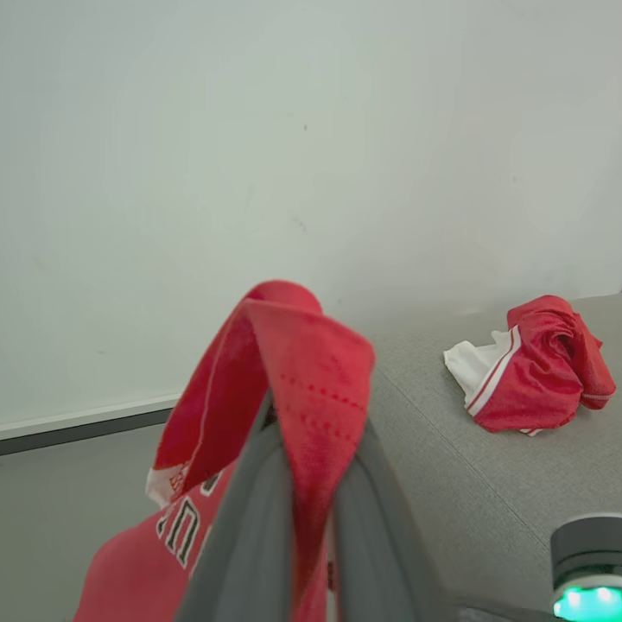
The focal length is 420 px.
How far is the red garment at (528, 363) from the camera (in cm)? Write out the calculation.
True span ≈ 16.0 cm
Edges: (507, 313), (556, 426)
Span in pixels = sqrt((556 - 507)^2 + (426 - 313)^2) = 123 px
Distance = focal length * true span / span in pixels = 420 * 16.0 / 123 = 54.6 cm
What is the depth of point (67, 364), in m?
0.73
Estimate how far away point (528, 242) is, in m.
1.12
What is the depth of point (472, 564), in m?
0.46
